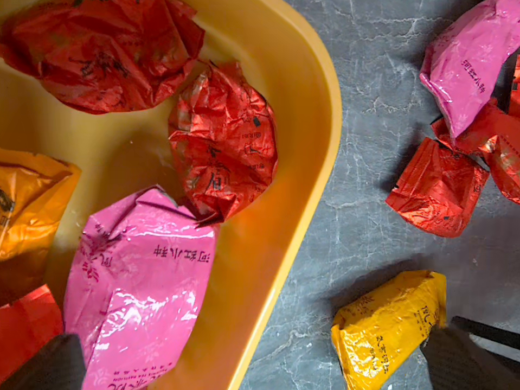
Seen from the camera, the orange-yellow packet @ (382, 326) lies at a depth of 246 millimetres.
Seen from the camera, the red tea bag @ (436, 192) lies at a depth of 246 millimetres.
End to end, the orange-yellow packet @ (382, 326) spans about 97 millimetres.
